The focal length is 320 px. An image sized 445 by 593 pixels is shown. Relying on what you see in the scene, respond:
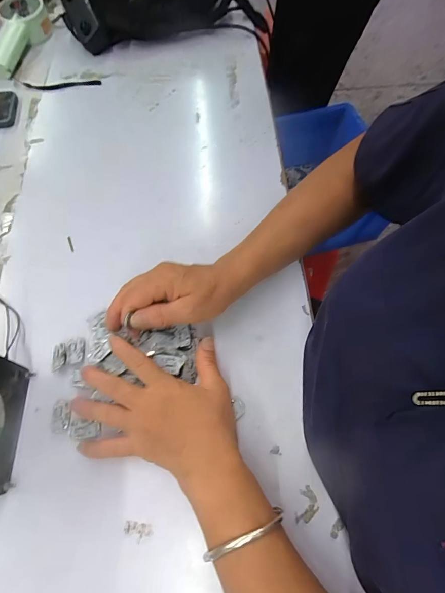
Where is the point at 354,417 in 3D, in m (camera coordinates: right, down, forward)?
(0.100, 0.096, 0.249)

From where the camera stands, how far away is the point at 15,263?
1.292 feet

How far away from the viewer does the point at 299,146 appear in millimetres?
861

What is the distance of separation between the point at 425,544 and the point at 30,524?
0.31 meters

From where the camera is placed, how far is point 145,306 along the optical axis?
30.2 centimetres

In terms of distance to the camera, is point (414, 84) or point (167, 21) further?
point (414, 84)

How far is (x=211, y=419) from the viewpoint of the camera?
27.0cm

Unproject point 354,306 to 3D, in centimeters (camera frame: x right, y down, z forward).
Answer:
(10.1, 1.1, 25.8)

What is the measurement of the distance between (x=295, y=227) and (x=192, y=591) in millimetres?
348

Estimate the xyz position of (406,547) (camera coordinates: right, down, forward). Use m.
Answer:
(0.103, 0.144, 0.178)

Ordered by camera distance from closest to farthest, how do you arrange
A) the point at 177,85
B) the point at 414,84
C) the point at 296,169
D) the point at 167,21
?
the point at 177,85, the point at 167,21, the point at 296,169, the point at 414,84

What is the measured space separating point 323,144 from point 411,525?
0.88 meters

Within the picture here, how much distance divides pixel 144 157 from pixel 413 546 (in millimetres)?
509

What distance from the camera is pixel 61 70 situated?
0.55 m

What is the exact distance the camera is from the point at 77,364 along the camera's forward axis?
0.33 metres

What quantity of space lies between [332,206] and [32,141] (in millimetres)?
442

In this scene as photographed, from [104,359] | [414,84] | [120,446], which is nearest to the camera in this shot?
[120,446]

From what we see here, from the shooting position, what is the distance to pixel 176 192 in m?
0.47

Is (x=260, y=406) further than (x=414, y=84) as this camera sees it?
No

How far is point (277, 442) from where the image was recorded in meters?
0.31

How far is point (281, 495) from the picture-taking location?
288 millimetres

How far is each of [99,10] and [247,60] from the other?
251 millimetres

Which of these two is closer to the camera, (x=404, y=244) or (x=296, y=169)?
(x=404, y=244)
